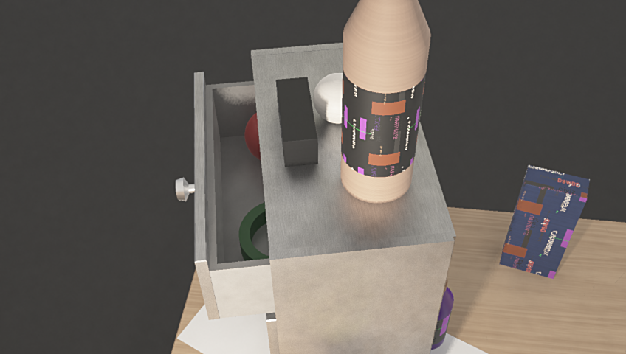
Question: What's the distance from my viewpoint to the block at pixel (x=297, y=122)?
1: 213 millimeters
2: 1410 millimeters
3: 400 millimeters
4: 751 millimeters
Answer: 4

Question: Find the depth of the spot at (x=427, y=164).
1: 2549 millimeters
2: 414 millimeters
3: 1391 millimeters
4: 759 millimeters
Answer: 4

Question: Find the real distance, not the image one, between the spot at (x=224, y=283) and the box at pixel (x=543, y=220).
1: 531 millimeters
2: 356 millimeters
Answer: 1

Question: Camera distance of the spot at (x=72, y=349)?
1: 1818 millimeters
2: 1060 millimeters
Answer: 1

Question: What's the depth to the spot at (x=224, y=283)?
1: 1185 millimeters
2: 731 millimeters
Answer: 2

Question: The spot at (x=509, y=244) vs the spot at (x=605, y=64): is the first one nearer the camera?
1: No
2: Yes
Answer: 2

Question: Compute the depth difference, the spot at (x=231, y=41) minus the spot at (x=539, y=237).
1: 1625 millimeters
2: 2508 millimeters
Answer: 1

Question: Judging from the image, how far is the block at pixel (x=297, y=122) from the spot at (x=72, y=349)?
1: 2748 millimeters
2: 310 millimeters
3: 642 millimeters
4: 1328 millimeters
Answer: 4

